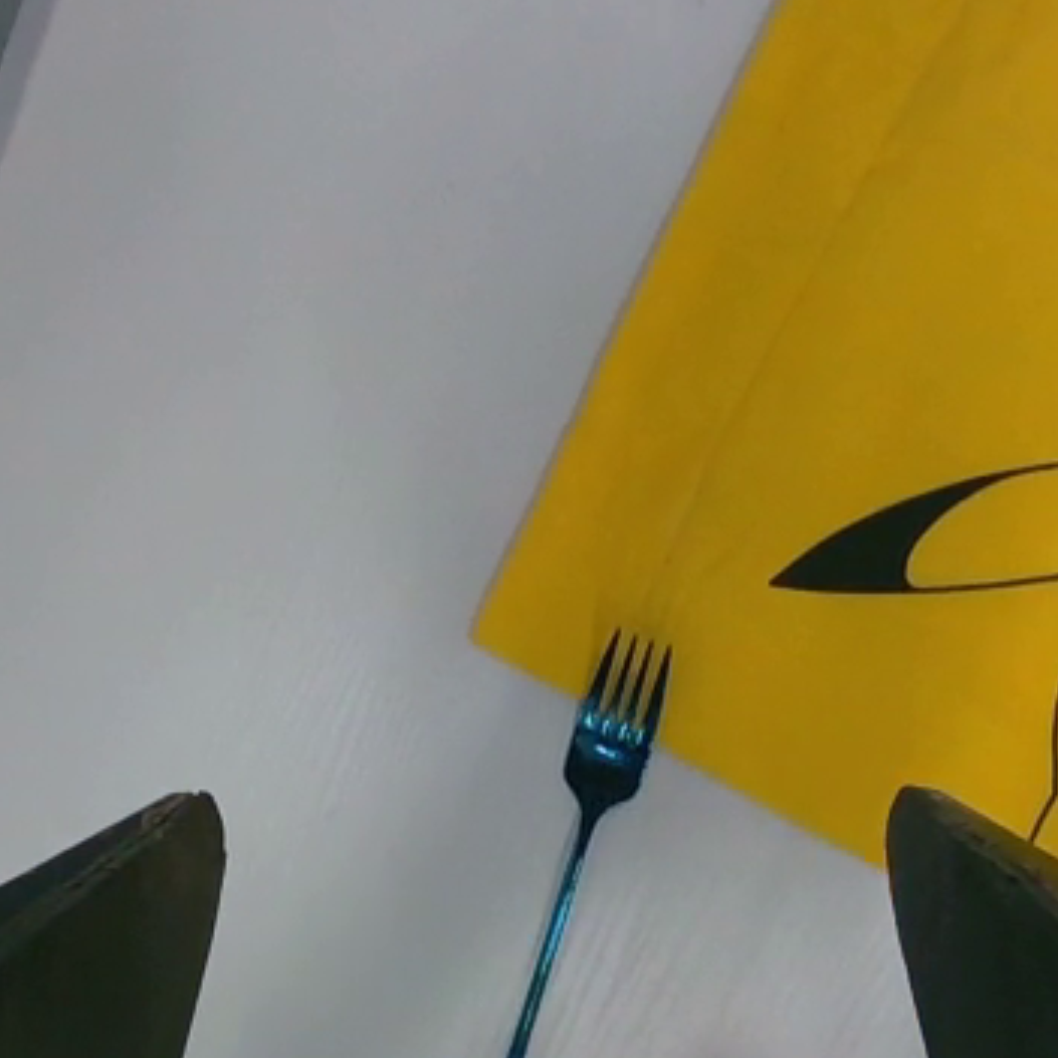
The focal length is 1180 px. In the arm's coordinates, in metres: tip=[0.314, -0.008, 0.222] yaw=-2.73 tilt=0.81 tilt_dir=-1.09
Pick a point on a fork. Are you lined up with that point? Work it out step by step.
Fork: at (619, 721)
Spot straight below the gripper: (607, 692)
Gap right in the image ≈ 0.004 m
Gap up in the image ≈ -0.009 m
Image right, in the arm's axes = (cos(yaw), sin(yaw)) = (cos(-2.73), sin(-2.73)) = (-0.916, -0.400)
Image up, in the arm's axes = (-sin(yaw), cos(yaw)) = (0.400, -0.916)
Move = gap right · image right + gap up · image up = 0.004 · (-0.916, -0.400) + (-0.009) · (0.400, -0.916) = (-0.007, 0.007) m
Target = tip + move = (0.314, -0.008) + (-0.007, 0.007) = (0.307, -0.001) m
Length of the move = √((-0.007)² + 0.007²) = 0.010 m
Lined up (within 0.02 m)? 0.010 < 0.02, so yes
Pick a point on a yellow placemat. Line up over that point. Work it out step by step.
Yellow placemat: at (1047, 239)
Spot straight below the gripper: (607, 692)
Gap right in the image ≈ 0.122 m
Gap up in the image ≈ 0.127 m
Image right, in the arm's axes = (cos(yaw), sin(yaw)) = (cos(-2.73), sin(-2.73)) = (-0.916, -0.400)
Image up, in the arm's axes = (-sin(yaw), cos(yaw)) = (0.400, -0.916)
Move = gap right · image right + gap up · image up = 0.122 · (-0.916, -0.400) + 0.127 · (0.400, -0.916) = (-0.061, -0.165) m
Target = tip + move = (0.314, -0.008) + (-0.061, -0.165) = (0.253, -0.173) m
Length of the move = √((-0.061)² + (-0.165)²) = 0.176 m
Lined up already (within 0.02 m)? 0.176 ≥ 0.02, so no
